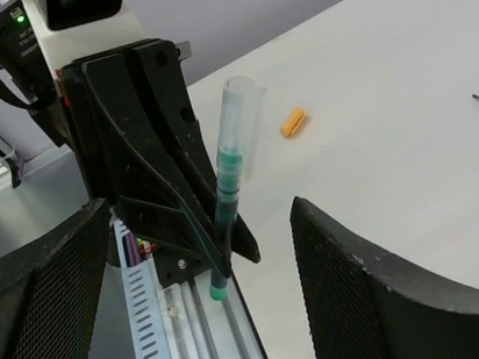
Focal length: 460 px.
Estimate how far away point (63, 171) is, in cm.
77.1
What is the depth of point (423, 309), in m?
0.063
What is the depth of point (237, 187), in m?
0.185
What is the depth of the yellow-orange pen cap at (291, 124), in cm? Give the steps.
Physical size ≈ 4.6 cm
Edge pixels: (284, 136), (303, 108)
Size in the image = √((303 - 284)² + (136 - 108)²) = 34 px
Depth = focal length · physical size / size in the image = 460 · 4.6 / 34 = 62.2 cm
